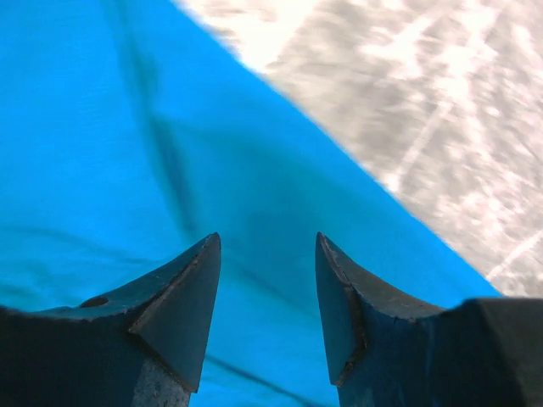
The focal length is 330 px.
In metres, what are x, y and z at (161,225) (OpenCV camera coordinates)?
(-0.060, 0.012, 0.172)

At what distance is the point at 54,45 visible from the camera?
13.7 centimetres

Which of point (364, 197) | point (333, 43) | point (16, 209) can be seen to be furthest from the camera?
point (364, 197)

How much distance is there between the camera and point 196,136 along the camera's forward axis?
6.42 inches

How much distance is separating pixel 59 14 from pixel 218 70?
0.219 feet

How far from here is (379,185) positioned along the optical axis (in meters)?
0.20

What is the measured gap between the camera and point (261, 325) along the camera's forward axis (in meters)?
0.21

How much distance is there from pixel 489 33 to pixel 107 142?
0.741 ft

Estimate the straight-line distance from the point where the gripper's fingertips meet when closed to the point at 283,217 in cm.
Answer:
4.1

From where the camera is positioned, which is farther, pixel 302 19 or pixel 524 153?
pixel 524 153

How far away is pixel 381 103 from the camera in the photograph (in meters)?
0.19

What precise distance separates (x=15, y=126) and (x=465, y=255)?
28.6 cm

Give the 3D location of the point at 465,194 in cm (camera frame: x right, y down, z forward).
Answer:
(13.1, -0.5, 23.3)

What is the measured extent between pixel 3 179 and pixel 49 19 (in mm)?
71

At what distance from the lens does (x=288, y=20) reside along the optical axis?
16.7 centimetres

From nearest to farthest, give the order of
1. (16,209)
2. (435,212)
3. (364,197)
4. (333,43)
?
(16,209) → (333,43) → (364,197) → (435,212)

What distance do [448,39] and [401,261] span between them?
0.461ft

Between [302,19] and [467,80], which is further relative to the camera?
[467,80]

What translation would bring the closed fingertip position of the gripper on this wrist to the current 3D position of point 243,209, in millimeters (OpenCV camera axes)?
(-13, -14, 31)

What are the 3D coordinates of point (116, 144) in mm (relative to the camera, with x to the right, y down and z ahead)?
(-75, -27, 155)

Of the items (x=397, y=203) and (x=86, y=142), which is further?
(x=397, y=203)

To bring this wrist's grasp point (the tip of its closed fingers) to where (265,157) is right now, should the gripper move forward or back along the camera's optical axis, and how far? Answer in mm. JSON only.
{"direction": "forward", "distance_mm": 26}

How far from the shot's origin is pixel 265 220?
186 millimetres

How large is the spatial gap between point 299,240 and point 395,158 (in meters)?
0.08

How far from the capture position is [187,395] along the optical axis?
0.10m

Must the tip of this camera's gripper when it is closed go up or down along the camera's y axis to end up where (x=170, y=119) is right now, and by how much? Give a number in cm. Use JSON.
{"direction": "up", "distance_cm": 5.8}

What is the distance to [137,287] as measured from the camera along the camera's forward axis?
88 mm
